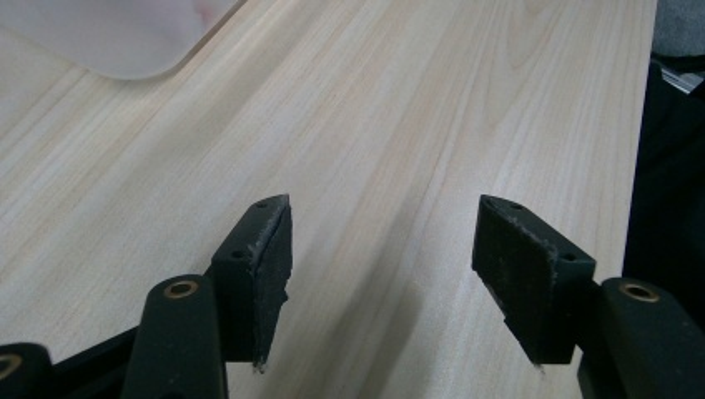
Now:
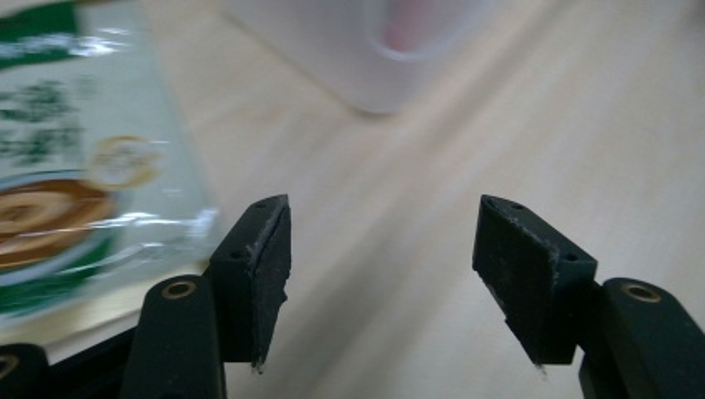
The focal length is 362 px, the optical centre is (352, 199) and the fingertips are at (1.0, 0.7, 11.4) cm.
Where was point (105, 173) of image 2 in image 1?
out of view
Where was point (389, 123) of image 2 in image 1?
[158, 91]
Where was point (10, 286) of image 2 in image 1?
out of view
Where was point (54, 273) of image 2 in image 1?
out of view
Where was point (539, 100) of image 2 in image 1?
[356, 39]
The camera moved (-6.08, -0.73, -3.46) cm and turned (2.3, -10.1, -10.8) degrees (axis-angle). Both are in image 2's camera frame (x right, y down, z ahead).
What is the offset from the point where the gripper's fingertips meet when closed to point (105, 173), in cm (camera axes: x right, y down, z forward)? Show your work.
Match in image 1: out of view, so can't triangulate
Depth by eye ≈ 15.2 cm
Right of the camera = (x − centre x) × depth ÷ focal length = (105 − 352) × 15.2 ÷ 362 = -10.4 cm
Down from the camera = (y − centre y) × depth ÷ focal length = (173 − 199) × 15.2 ÷ 362 = -1.1 cm
From the fingertips = (right, down, depth) − fingertips = (-10.4, -1.1, 15.2) − (1.0, 0.7, 11.4) = (-11.4, -1.8, 3.8) cm
If I closed now, would that point be between the fingertips? no
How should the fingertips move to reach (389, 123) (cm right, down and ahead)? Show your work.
Match in image 1: (158, 91)
Lens distortion: small
Without the rotation = (158, 91) rotated by (-2.3, 10.1, 10.8) degrees = (255, 87)
Shift in x = 255 − 389 = -134 px
Pixels from centre = 255 − 352 = -97 px
Depth = (focal length × move right − pixels from centre × move ahead) ÷ shift = (362 × (-6.08) − (-97) × (-3.46)) ÷ (-134) = (-2200.96 − 335.62) ÷ (-134) = -2536.58 ÷ (-134) = 18.9 cm
Right of the camera = (x − centre x) × depth ÷ focal length = (389 − 352) × 18.9 ÷ 362 = 1.9 cm
Down from the camera = (y − centre y) × depth ÷ focal length = (123 − 199) × 18.9 ÷ 362 = -4.0 cm
From the fingertips = (right, down, depth) − fingertips = (1.9, -4.0, 18.9) − (1.0, 0.7, 11.4) = (0.9, -4.7, 7.5) cm
If I closed now, would that point be between the fingertips? no
